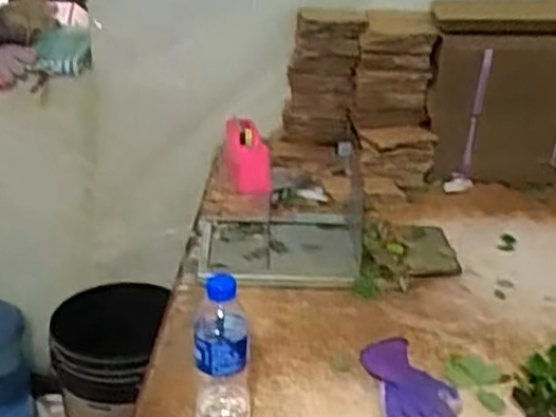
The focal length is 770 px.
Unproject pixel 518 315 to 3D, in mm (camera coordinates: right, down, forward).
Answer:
(352, 157, 1146)

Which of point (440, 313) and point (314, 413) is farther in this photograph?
point (440, 313)

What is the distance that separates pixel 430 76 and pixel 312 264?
53.1 cm

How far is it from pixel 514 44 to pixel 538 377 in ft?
2.148

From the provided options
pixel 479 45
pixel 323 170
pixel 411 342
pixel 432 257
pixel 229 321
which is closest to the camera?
pixel 229 321

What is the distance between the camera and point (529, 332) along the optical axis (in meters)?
1.120

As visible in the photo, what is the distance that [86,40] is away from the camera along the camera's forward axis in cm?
160.5

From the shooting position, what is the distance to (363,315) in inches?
44.50

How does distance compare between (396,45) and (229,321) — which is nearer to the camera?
(229,321)

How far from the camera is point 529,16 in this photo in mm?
1307

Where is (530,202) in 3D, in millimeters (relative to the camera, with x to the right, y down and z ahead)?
(475, -12, 1478)

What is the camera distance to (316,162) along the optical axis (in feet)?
5.134

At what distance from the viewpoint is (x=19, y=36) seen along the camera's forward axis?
160.6 centimetres

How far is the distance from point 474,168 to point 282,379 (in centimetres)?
73.1

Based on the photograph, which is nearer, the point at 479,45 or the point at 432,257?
the point at 432,257

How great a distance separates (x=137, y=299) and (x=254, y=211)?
0.601 meters

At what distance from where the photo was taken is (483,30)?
52.69 inches

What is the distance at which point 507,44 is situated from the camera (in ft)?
4.517

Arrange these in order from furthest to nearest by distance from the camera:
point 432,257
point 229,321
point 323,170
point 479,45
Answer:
point 323,170, point 479,45, point 432,257, point 229,321

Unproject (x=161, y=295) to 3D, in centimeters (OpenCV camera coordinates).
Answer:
(-27.6, 20.5, 181.1)

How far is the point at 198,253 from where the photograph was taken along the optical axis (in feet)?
4.176

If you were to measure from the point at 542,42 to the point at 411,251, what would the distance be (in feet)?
1.520

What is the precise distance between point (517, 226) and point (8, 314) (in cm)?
125.3
